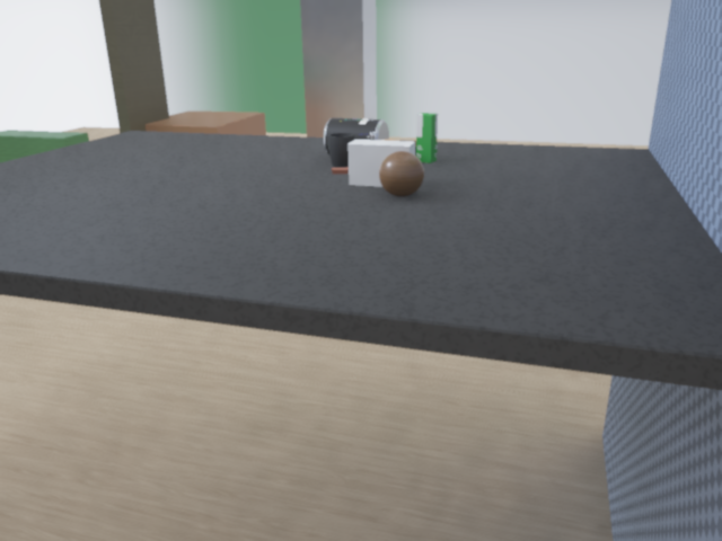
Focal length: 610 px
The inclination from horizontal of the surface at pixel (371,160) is 90°.
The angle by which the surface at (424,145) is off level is 90°.
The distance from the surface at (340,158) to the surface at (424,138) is 6 inches.
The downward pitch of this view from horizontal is 22°.
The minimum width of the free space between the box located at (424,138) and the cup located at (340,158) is 5 inches.
